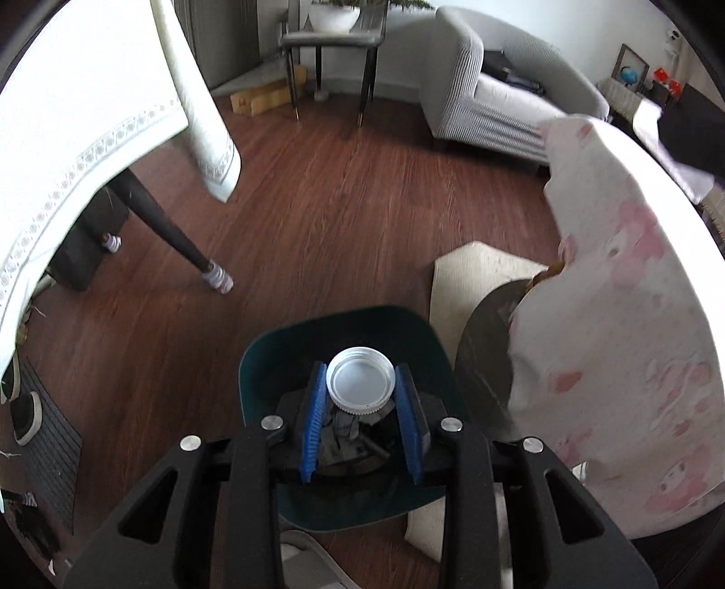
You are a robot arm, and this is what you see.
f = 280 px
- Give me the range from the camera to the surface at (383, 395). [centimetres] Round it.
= 12
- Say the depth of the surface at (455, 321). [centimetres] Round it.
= 61
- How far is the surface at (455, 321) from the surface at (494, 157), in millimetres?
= 895
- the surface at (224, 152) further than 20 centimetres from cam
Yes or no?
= Yes
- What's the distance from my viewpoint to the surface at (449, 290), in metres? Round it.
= 0.65
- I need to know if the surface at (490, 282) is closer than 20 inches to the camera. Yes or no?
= No
